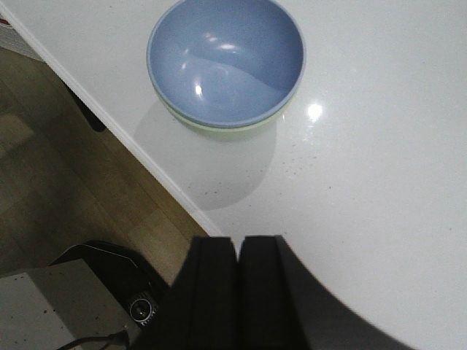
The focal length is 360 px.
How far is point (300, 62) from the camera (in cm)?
30.2
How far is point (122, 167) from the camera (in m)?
1.240
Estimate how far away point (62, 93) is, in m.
1.346
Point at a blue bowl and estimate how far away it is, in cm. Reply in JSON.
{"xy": [226, 58], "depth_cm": 36.2}
